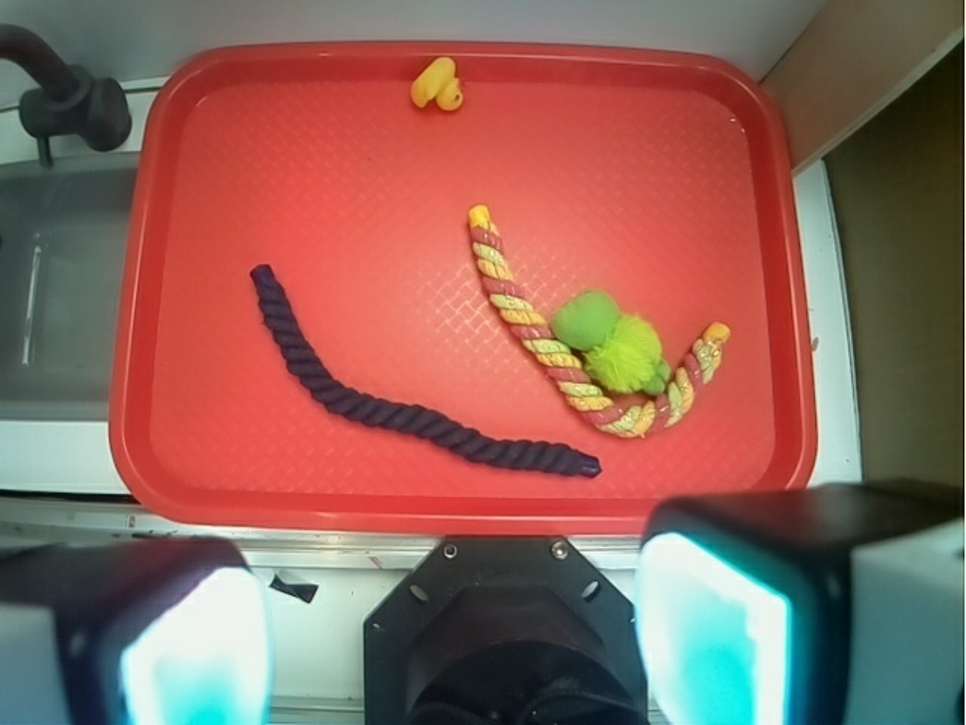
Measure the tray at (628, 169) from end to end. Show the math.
Actual span ≈ 40.1 cm
Edges: (124, 289), (802, 289)
Span in the image = 802 − 124 = 678 px
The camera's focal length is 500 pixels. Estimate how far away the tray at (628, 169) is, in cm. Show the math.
Depth = focal length × actual span ÷ span in the image = 500 × 40.1 ÷ 678 = 29.6 cm
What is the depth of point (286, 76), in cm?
30.8
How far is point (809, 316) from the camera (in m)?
0.297
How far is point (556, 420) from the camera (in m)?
0.286
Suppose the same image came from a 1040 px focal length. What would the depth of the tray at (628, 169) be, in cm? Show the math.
Depth = focal length × actual span ÷ span in the image = 1040 × 40.1 ÷ 678 = 61.5 cm
